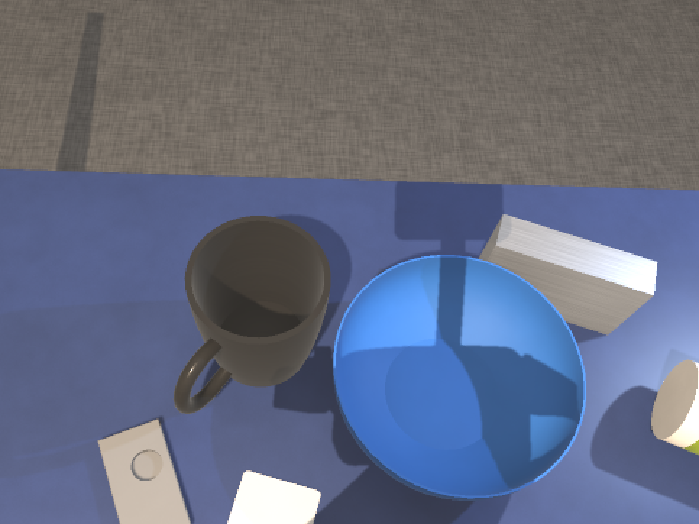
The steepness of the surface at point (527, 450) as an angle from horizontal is 45 deg.
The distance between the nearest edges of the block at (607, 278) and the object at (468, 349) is 0.7 cm.
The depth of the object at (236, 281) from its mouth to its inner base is 10.0 cm.
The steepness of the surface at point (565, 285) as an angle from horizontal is 90 deg.
